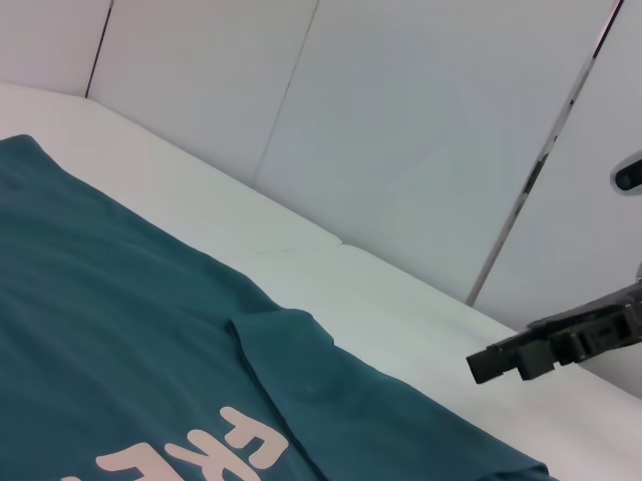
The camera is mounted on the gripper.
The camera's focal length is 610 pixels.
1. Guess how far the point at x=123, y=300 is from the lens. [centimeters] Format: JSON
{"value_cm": 44.8}
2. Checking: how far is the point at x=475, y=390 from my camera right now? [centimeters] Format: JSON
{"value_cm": 55.6}
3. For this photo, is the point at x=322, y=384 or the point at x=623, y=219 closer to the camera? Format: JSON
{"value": "point at x=322, y=384"}
